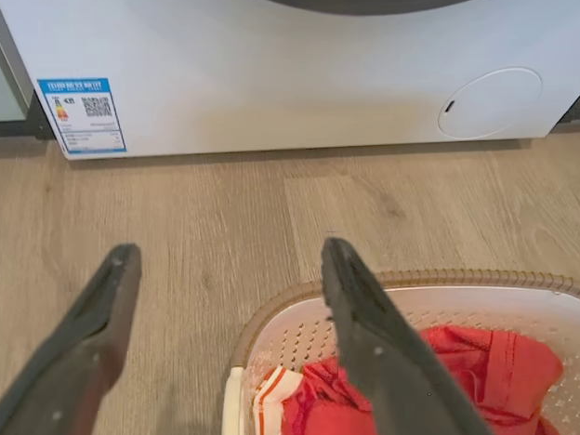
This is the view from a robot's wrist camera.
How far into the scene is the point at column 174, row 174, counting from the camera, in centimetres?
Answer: 55.0 centimetres
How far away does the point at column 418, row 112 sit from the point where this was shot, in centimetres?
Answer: 53.0 centimetres
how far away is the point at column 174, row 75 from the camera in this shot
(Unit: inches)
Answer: 16.9 inches
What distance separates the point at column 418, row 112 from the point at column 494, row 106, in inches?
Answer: 3.5 inches
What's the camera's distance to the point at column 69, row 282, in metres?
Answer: 0.462 metres
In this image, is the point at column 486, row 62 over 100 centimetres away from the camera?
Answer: No
